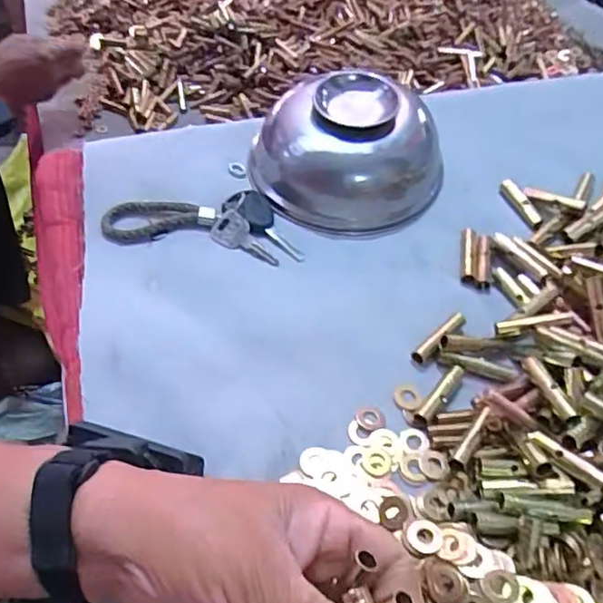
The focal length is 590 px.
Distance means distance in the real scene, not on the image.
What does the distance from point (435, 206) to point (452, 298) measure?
0.09m

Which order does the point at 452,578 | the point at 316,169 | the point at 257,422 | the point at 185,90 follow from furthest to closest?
the point at 185,90 → the point at 316,169 → the point at 257,422 → the point at 452,578

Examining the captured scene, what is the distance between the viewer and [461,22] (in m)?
0.94

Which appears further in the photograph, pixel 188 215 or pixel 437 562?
pixel 188 215

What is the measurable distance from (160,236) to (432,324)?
0.19 m

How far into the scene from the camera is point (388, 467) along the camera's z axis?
320 millimetres

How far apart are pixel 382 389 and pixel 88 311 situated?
185 mm

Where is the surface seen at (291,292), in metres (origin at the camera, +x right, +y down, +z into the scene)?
(-0.008, -0.005, 0.393)

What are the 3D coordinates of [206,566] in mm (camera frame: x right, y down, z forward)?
(-35, 96, 203)

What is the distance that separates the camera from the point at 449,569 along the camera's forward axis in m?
0.27

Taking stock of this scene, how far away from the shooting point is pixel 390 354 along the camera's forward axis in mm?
369

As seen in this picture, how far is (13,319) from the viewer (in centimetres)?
96.2

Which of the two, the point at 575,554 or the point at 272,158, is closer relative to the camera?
the point at 575,554

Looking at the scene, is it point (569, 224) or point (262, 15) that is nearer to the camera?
point (569, 224)

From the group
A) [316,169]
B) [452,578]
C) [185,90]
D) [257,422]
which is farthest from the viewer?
[185,90]

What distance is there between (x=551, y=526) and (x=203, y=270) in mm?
253

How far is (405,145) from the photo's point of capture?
438mm

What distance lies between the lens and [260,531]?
0.707 feet

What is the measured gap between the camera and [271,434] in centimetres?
32.5

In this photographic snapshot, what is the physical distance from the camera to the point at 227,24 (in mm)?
865

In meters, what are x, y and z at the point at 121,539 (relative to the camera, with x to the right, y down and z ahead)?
(-0.070, 0.093, 0.216)

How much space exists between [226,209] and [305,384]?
0.14 meters

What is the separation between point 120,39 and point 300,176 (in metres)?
0.63
